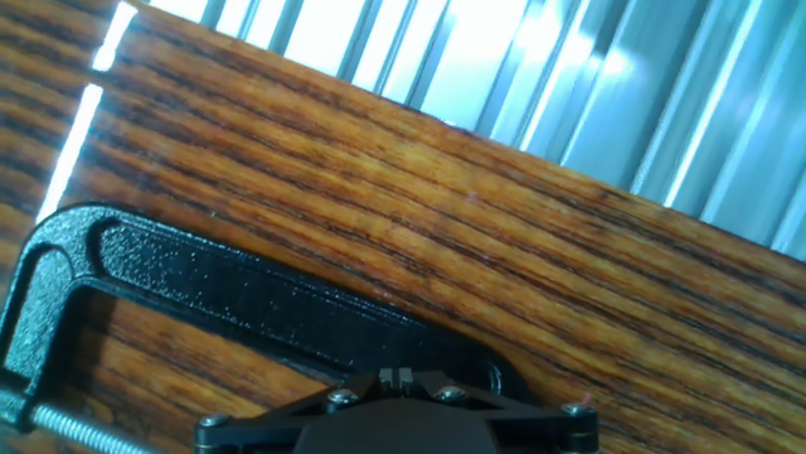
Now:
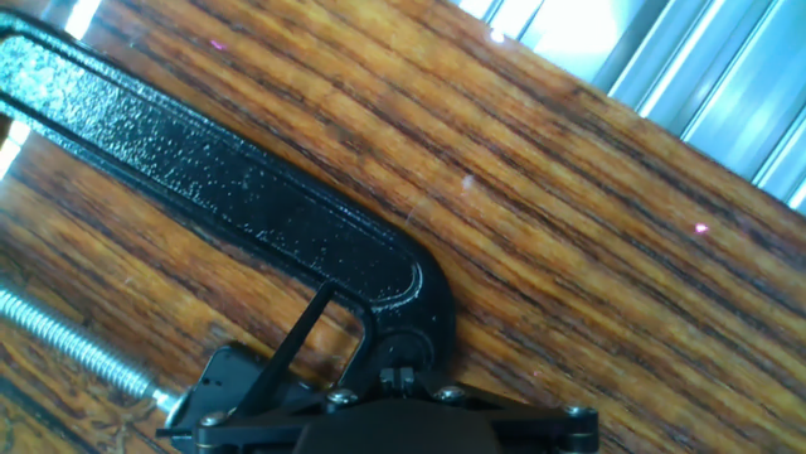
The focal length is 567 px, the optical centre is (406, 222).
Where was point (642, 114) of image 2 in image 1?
[667, 205]
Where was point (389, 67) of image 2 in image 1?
[439, 198]
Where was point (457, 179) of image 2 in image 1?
[514, 285]
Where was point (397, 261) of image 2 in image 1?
[475, 368]
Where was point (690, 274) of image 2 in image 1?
[736, 338]
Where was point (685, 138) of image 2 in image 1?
[708, 219]
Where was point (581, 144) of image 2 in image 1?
[618, 239]
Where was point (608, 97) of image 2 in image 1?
[634, 195]
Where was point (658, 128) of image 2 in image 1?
[683, 215]
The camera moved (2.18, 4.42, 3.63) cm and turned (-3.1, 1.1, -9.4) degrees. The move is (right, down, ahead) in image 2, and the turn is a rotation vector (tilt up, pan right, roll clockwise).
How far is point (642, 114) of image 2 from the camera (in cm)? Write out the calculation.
Match in image 1: (667, 205)
Lens distortion: small
Without the rotation = (667, 205) rotated by (3.1, -1.1, 9.4) degrees = (656, 216)
Disparity in y = 216 - 114 = 102 px
Pixels from centre = 216 - 222 = -6 px
Depth = (focal length * move down - pixels from centre * move ahead) / disparity = (567 * 4.42 - (-6) * 3.63) / 102 = (2506.14 - (-21.78)) / 102 = 2527.92 / 102 = 24.8 cm
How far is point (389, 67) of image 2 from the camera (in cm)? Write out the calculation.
Match in image 1: (439, 198)
Lens distortion: small
Without the rotation = (439, 198) rotated by (3.1, -1.1, 9.4) degrees = (434, 172)
Disparity in y = 172 - 67 = 105 px
Pixels from centre = 172 - 222 = -50 px
Depth = (focal length * move down - pixels from centre * move ahead) / disparity = (567 * 4.42 - (-50) * 3.63) / 105 = (2506.14 - (-181.5)) / 105 = 2687.64 / 105 = 25.6 cm
